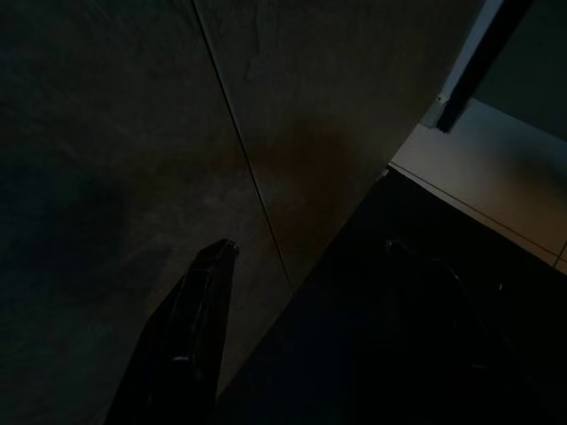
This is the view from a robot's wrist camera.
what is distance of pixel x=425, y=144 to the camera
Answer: Approximately 890 mm
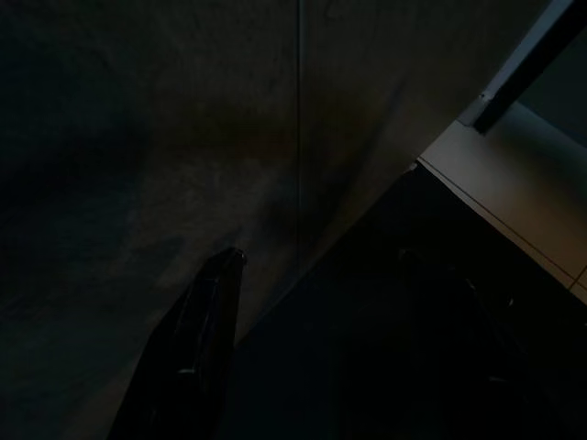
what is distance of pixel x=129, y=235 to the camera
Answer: Approximately 184 mm
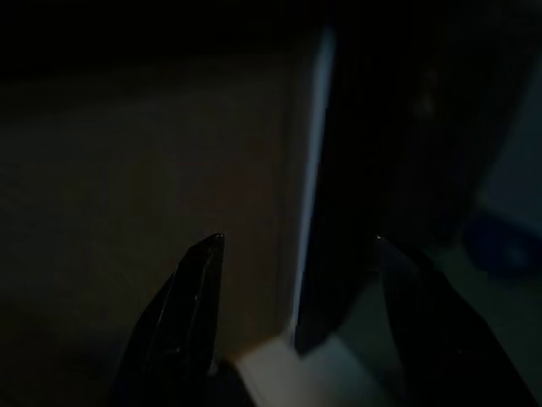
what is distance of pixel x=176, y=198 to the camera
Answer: Approximately 510 mm
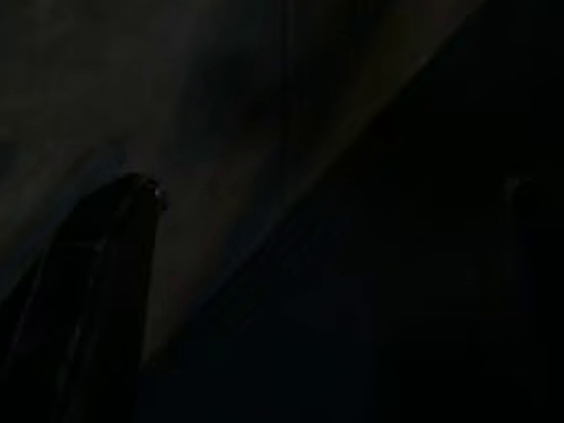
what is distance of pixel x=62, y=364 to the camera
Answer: Approximately 76 mm
